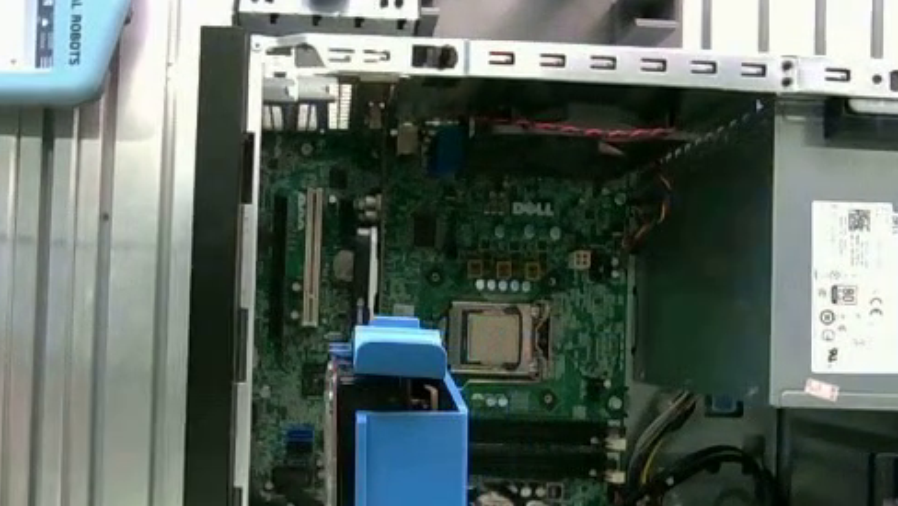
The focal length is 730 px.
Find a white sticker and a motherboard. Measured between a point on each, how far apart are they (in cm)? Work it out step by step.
White sticker: at (856, 236), depth ~ 32.6 cm
Motherboard: at (460, 240), depth ~ 46.3 cm
Difference in the image plane ~ 15.9 cm
Depth difference = 46.3 - 32.6 = 13.7 cm
Total distance = sqrt(difference in the image plane**2 + depth difference**2) = sqrt(15.9**2 + 13.7**2) = 21.0 cm
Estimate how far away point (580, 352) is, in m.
0.46
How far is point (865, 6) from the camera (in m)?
0.49
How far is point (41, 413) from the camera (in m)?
0.48
